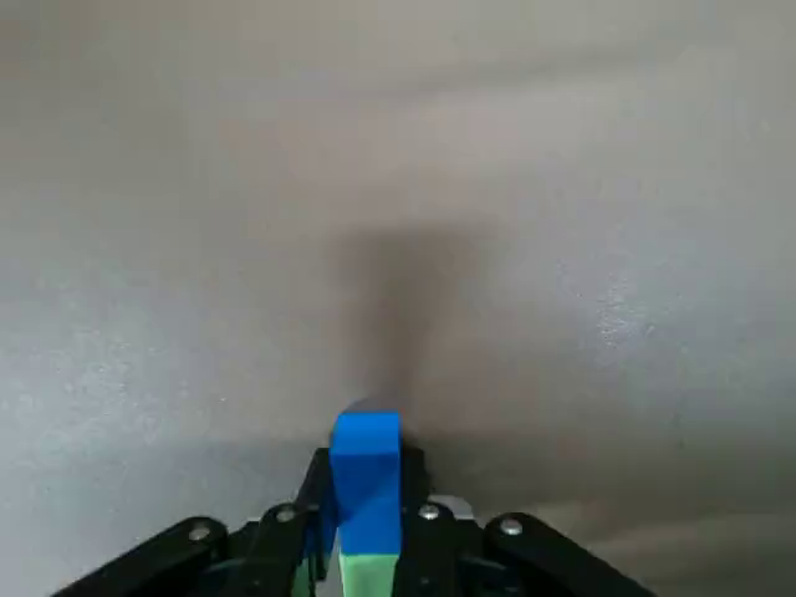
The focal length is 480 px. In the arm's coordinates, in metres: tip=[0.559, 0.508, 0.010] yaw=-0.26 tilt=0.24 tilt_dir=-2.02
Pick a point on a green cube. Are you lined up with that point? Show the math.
Green cube: pixel (365, 577)
Where the gripper would land: (373, 469)
Offset right in the picture ~ -0.001 m
Offset up in the picture ~ -0.018 m
Picture right, in the arm's axes = (cos(yaw), sin(yaw)) = (cos(-0.26), sin(-0.26)) = (0.966, -0.257)
Picture up, in the arm's axes = (-sin(yaw), cos(yaw)) = (0.257, 0.966)
Move = offset right * picture right + offset up * picture up = -0.001 * (0.966, -0.257) + (-0.018) * (0.257, 0.966) = (-0.006, -0.017) m
New position = tip + move = (0.559, 0.508) + (-0.006, -0.017) = (0.553, 0.491) m
Distance to move = sqrt((-0.006)**2 + (-0.017)**2) = 0.018 m
Lined up (within 0.02 m)? 0.018 < 0.02, so yes
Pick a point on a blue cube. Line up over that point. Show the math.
Blue cube: pixel (367, 450)
Where the gripper would land: (373, 469)
Offset right in the picture ~ 0.000 m
Offset up in the picture ~ 0.022 m
Picture right, in the arm's axes = (cos(yaw), sin(yaw)) = (cos(-0.26), sin(-0.26)) = (0.966, -0.257)
Picture up, in the arm's axes = (-sin(yaw), cos(yaw)) = (0.257, 0.966)
Move = offset right * picture right + offset up * picture up = 0.000 * (0.966, -0.257) + 0.022 * (0.257, 0.966) = (0.006, 0.021) m
New position = tip + move = (0.559, 0.508) + (0.006, 0.021) = (0.565, 0.529) m
Distance to move = sqrt(0.006**2 + 0.021**2) = 0.022 m
Already lined up (within 0.02 m)? 0.022 >= 0.02, so no
